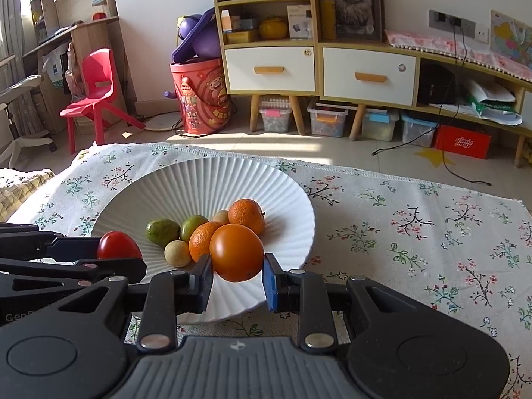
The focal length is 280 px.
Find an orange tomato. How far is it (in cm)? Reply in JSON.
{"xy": [235, 249], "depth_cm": 13.3}
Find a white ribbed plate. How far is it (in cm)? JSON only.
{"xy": [204, 186], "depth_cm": 30.8}
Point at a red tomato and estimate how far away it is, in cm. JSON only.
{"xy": [115, 244], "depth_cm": 17.8}
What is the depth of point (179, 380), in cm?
4.4
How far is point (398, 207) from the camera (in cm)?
28.3
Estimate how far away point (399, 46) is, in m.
0.787
